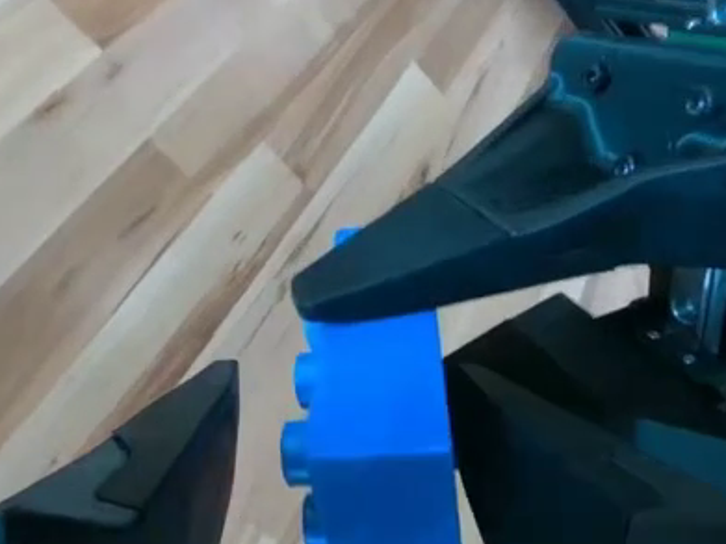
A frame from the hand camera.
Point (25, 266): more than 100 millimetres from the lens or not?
yes
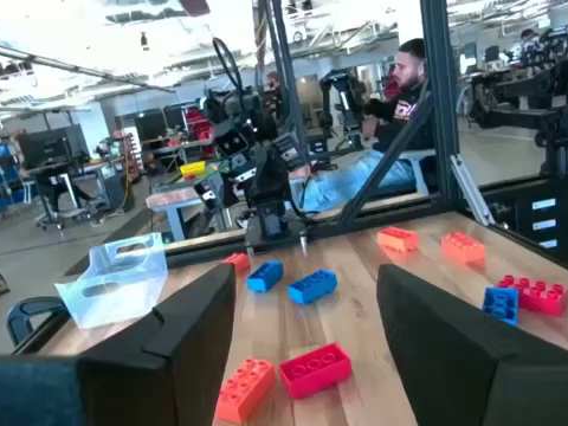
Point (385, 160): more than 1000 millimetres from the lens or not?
no
